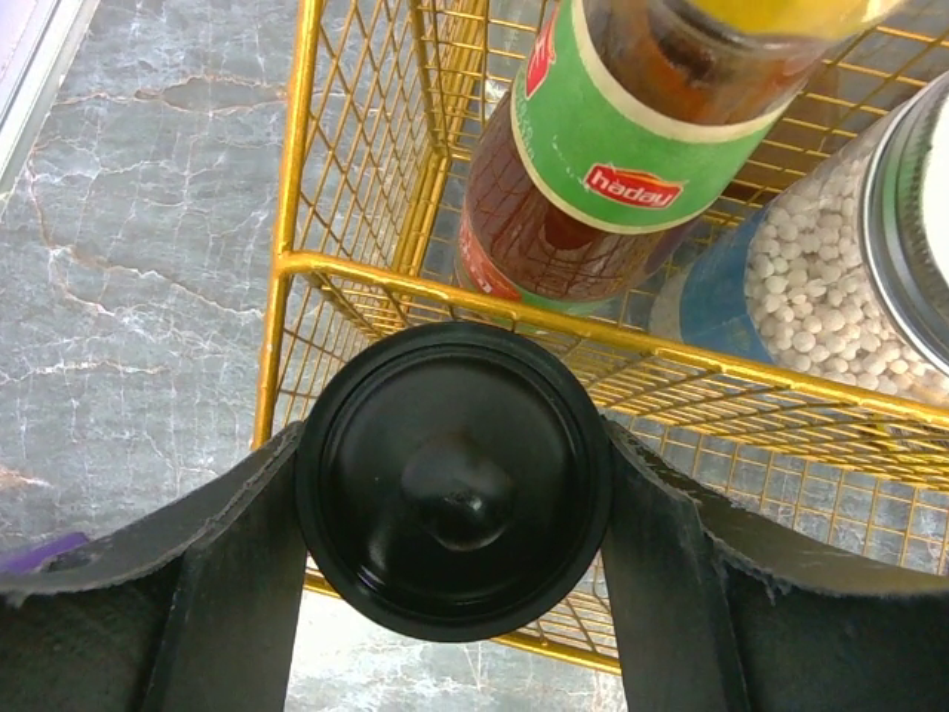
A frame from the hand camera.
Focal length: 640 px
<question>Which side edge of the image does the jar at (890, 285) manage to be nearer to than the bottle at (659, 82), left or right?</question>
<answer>Right.</answer>
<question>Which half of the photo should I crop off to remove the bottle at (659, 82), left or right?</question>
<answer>Right.</answer>
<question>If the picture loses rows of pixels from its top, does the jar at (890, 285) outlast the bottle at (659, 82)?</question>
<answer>Yes.</answer>
